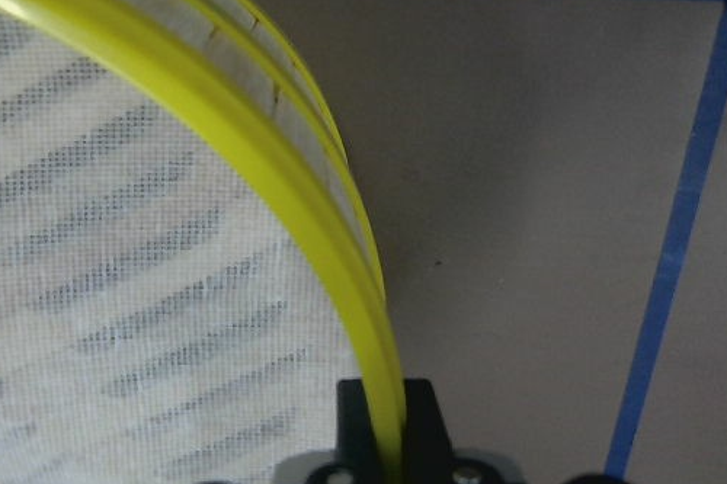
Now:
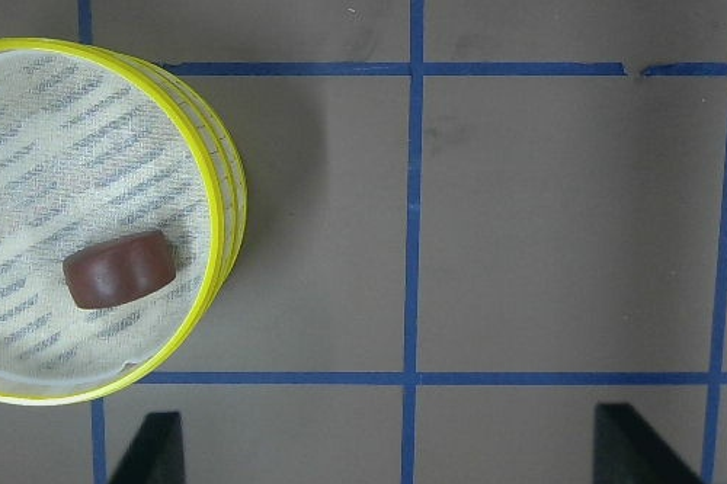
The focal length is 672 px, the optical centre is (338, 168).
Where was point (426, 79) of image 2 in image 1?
out of view
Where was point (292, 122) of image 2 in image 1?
[462, 90]
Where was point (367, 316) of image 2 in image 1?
[550, 428]
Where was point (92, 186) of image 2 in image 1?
[33, 297]
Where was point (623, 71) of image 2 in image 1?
out of view
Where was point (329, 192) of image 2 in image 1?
[516, 226]
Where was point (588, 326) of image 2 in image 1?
out of view
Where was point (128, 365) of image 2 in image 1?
out of view
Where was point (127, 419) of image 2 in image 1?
out of view
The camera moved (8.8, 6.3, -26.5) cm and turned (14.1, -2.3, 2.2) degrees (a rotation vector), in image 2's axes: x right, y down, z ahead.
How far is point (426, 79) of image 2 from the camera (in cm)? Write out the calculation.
In image 1: out of view, so can't triangulate
Depth ≈ 49.6 cm
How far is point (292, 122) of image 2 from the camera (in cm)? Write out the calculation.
In image 1: (462, 90)
Lens distortion: small
Corrected for the turn = (462, 90) rotated by (-14.1, 2.3, -2.2) degrees = (490, 251)
Shift in x = 490 - 292 = 198 px
Pixels from centre = 490 - 338 = 152 px
Depth = (focal length * move right - pixels from centre * move ahead) / shift = (672 * 8.8 - 152 * (-26.5)) / 198 = (5913.6 - (-4028)) / 198 = 9941.6 / 198 = 50.2 cm
